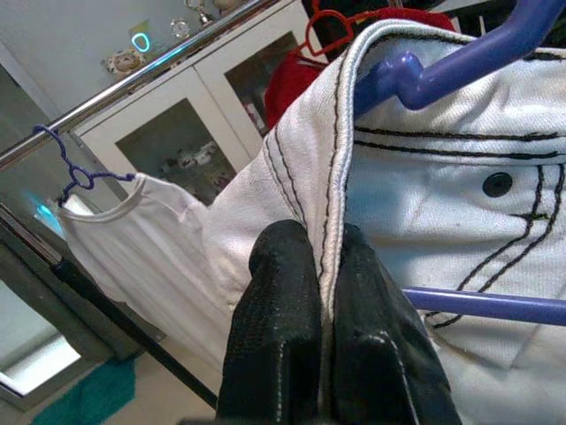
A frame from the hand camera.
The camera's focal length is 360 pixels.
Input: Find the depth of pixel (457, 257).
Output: Somewhere near 12.1 cm.
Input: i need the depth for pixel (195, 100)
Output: Looks like 95.8 cm.
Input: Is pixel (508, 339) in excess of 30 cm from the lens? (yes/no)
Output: no
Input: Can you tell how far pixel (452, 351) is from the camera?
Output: About 13.3 cm from the camera.
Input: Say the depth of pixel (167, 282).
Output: Roughly 59.7 cm.
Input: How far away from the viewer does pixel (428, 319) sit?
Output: Looks like 12.5 cm.
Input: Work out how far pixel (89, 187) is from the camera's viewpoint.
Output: I'd estimate 55.0 cm.
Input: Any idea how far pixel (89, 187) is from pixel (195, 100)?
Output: I get 49.0 cm.
